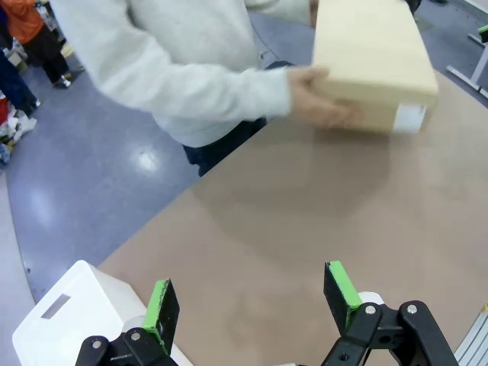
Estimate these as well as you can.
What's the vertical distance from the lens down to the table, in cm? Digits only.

47.5

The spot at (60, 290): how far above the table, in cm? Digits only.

13.0

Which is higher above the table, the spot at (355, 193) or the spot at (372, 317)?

spot at (372, 317)

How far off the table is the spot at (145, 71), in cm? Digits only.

23.8

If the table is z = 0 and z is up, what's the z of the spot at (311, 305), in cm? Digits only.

0.0

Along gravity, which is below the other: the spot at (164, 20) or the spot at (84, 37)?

spot at (164, 20)

